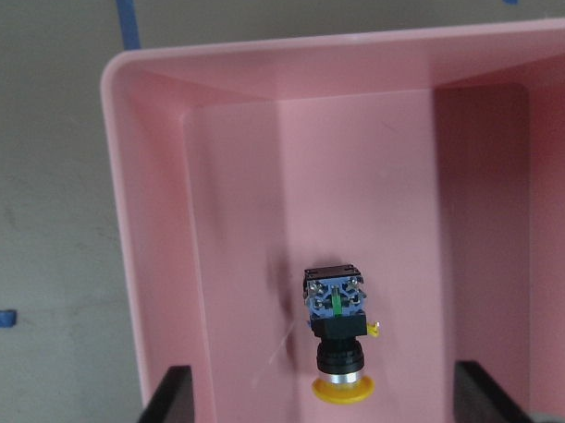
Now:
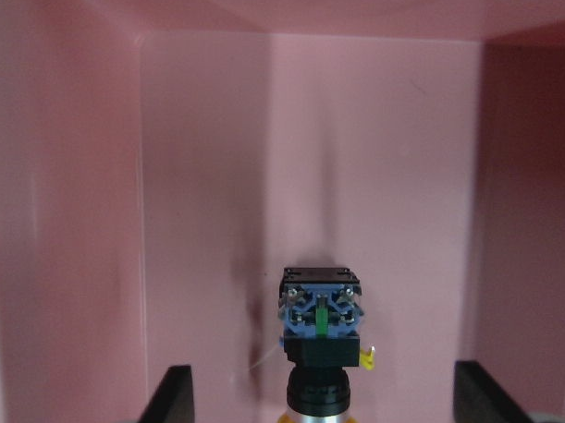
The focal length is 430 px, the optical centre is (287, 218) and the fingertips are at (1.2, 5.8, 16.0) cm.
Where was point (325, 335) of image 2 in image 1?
[341, 315]
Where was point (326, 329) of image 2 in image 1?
[341, 310]
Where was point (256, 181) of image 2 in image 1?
[277, 209]
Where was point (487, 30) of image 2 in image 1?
[434, 80]
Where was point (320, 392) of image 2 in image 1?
[341, 357]
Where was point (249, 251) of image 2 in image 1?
[277, 262]
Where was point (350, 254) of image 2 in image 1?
[352, 255]
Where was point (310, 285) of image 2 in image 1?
[325, 280]
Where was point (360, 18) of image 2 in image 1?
[339, 85]
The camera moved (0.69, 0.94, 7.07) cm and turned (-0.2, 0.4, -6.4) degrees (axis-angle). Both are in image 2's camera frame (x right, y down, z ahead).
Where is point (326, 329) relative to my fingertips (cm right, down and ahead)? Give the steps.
Same point in image 1: (341, 310)
Lens distortion: small
With the camera's turn undone = (341, 310) rotated by (0.2, -0.4, 6.4) degrees = (327, 314)
Parallax in y = 314 - 329 = -15 px
Pixels from centre = 314 - 218 = 96 px
Depth = (focal length × move down - pixels from centre × move ahead) / parallax = (430 × 0.94 - 96 × 7.07) / (-15) = (404.2 - 678.72) / (-15) = -274.52 / (-15) = 18.3 cm
Right of the camera = (x - centre x) × depth / focal length = (326 - 287) × 18.3 / 430 = 1.7 cm
Down from the camera = (y - centre y) × depth / focal length = (329 - 218) × 18.3 / 430 = 4.7 cm
From the fingertips = (right, down, depth) - fingertips = (1.7, 4.7, 18.3) - (1.2, 5.8, 16.0) = (0.5, -1.1, 2.3) cm
Between the fingers? no
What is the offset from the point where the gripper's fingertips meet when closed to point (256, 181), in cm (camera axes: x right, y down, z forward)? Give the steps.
Same point in image 1: (277, 209)
Lens distortion: small
With the camera's turn undone = (277, 209) rotated by (0.2, -0.4, 6.4) degrees = (275, 206)
Parallax in y = 206 - 181 = 25 px
Pixels from centre = 206 - 218 = -12 px
Depth = (focal length × move down - pixels from centre × move ahead) / parallax = (430 × 0.94 - (-12) × 7.07) / 25 = (404.2 - (-84.84)) / 25 = 489.04 / 25 = 19.6 cm
Right of the camera = (x - centre x) × depth / focal length = (256 - 287) × 19.6 / 430 = -1.4 cm
Down from the camera = (y - centre y) × depth / focal length = (181 - 218) × 19.6 / 430 = -1.7 cm
From the fingertips = (right, down, depth) - fingertips = (-1.4, -1.7, 19.6) - (1.2, 5.8, 16.0) = (-2.6, -7.5, 3.6) cm
Between the fingers? no
